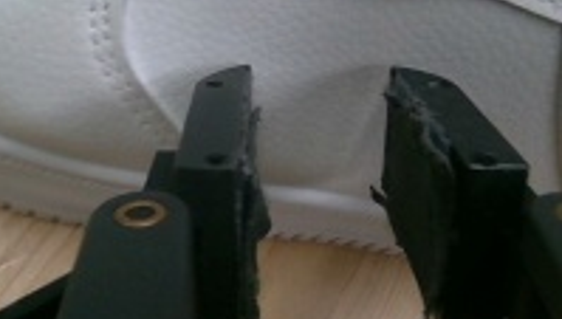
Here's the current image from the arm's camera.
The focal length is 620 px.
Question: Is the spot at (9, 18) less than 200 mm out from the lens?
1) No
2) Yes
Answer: 2)

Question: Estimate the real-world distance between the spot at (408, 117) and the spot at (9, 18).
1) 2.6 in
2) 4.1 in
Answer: 1)

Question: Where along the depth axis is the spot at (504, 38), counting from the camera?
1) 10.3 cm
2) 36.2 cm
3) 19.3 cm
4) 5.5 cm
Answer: 1)

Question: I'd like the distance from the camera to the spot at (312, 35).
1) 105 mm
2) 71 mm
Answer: 1)

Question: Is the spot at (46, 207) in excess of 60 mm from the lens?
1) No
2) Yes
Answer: 2)

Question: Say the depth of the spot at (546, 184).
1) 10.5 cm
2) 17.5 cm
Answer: 1)

